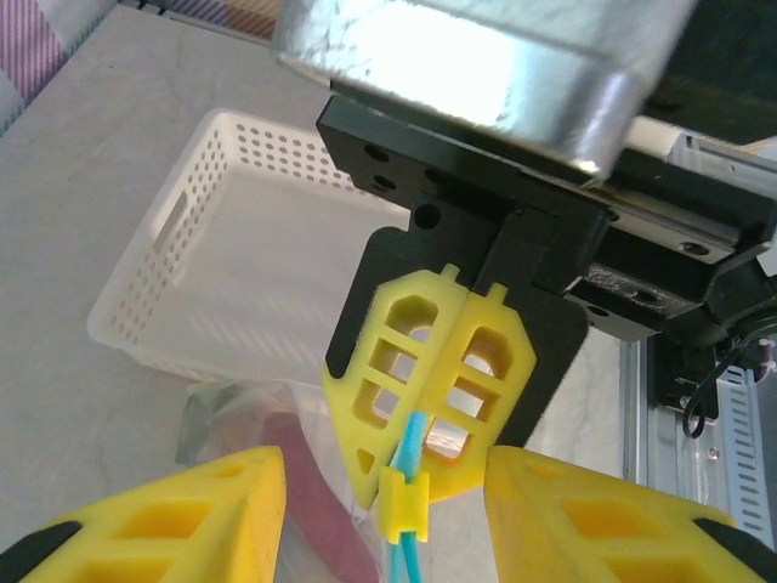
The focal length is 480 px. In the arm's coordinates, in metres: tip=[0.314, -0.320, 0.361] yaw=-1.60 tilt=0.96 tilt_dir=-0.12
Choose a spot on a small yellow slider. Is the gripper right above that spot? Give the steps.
Small yellow slider: at (407, 504)
Spot straight below the gripper: (374, 486)
Gap right in the image ≈ 0.007 m
Gap up in the image ≈ -0.004 m
Image right, in the arm's axes = (cos(yaw), sin(yaw)) = (cos(-1.60), sin(-1.60)) = (-0.029, -1.000)
Image up, in the arm's axes = (-sin(yaw), cos(yaw)) = (1.000, -0.029)
Move = gap right * image right + gap up * image up = 0.007 * (-0.029, -1.000) + (-0.004) * (1.000, -0.029) = (-0.004, -0.007) m
New position = tip + move = (0.314, -0.320) + (-0.004, -0.007) = (0.310, -0.327) m
Length of the move = sqrt((-0.004)^2 + (-0.007)^2) = 0.008 m
Lined up (within 0.02 m)? 0.008 < 0.02, so yes
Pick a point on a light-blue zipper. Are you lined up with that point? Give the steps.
Light-blue zipper: at (414, 447)
Spot straight below the gripper: (374, 486)
Gap right in the image ≈ 0.008 m
Gap up in the image ≈ 0.007 m
Image right, in the arm's axes = (cos(yaw), sin(yaw)) = (cos(-1.60), sin(-1.60)) = (-0.029, -1.000)
Image up, in the arm's axes = (-sin(yaw), cos(yaw)) = (1.000, -0.029)
Move = gap right * image right + gap up * image up = 0.008 * (-0.029, -1.000) + 0.007 * (1.000, -0.029) = (0.007, -0.008) m
New position = tip + move = (0.314, -0.320) + (0.007, -0.008) = (0.321, -0.328) m
Length of the move = sqrt(0.007^2 + (-0.008)^2) = 0.011 m
Lined up (within 0.02 m)? 0.011 < 0.02, so yes
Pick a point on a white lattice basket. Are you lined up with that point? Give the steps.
White lattice basket: at (243, 261)
Spot straight below the gripper: (374, 486)
Gap right in the image ≈ -0.102 m
Gap up in the image ≈ 0.247 m
Image right, in the arm's axes = (cos(yaw), sin(yaw)) = (cos(-1.60), sin(-1.60)) = (-0.029, -1.000)
Image up, in the arm's axes = (-sin(yaw), cos(yaw)) = (1.000, -0.029)
Move = gap right * image right + gap up * image up = -0.102 * (-0.029, -1.000) + 0.247 * (1.000, -0.029) = (0.250, 0.095) m
New position = tip + move = (0.314, -0.320) + (0.250, 0.095) = (0.564, -0.225) m
Length of the move = sqrt(0.250^2 + 0.095^2) = 0.267 m
Lined up (within 0.02 m)? 0.267 >= 0.02, so no
